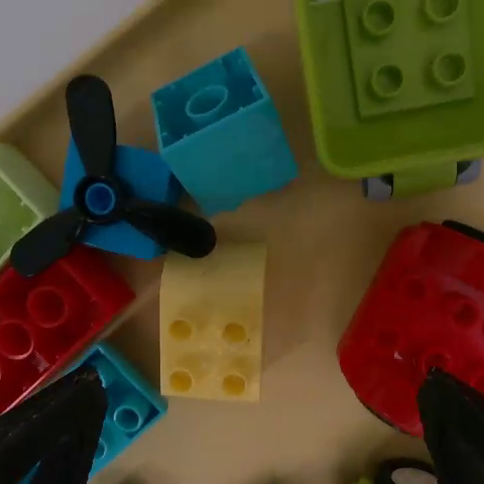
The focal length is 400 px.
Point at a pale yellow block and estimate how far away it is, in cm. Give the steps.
Location: (212, 323)
Edges: (159, 319), (262, 323)
Size in pixels = √((262 - 159)² + (323 - 319)²) = 103 px
True size ≈ 3.1 cm
Distance = focal length × true size / size in pixels = 400 × 3.1 / 103 = 12.0 cm
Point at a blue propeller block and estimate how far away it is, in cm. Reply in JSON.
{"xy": [100, 198], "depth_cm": 11.1}
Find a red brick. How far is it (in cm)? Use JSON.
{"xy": [21, 338], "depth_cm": 12.5}
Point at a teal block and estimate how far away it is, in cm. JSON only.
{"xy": [227, 136], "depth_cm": 10.4}
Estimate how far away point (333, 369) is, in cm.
14.2
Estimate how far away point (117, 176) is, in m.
0.115
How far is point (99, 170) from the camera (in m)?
0.111
